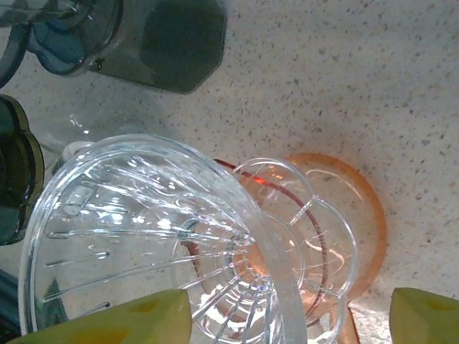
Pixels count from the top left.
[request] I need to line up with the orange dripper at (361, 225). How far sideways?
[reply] right by 4.9 cm
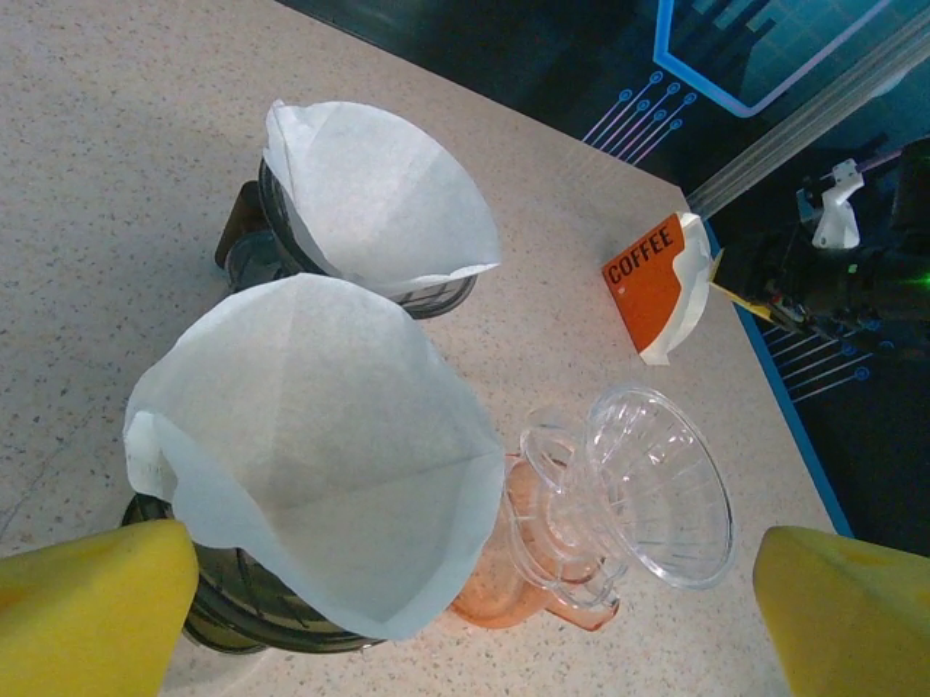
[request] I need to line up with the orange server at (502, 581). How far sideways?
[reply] right by 2.0 cm
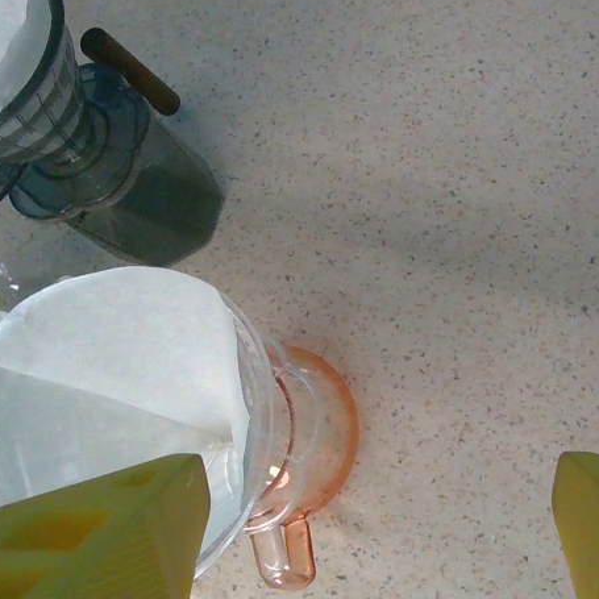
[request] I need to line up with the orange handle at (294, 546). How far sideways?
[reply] left by 4.3 cm
